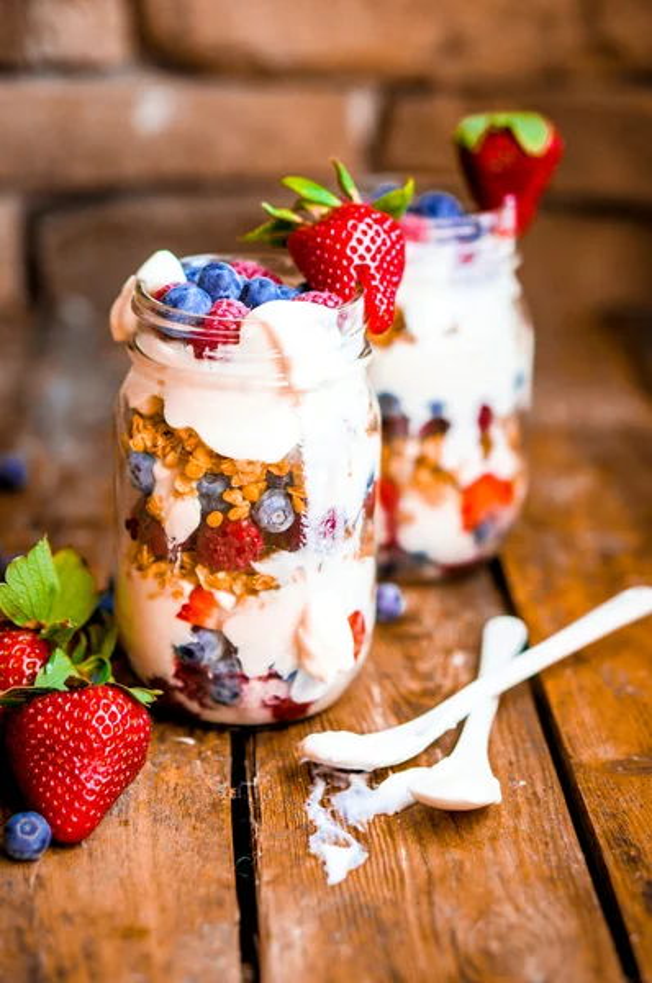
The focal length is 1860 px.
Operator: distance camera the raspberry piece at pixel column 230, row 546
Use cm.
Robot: Approximately 51.0cm
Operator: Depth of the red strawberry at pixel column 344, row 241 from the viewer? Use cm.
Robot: Approximately 51.9cm
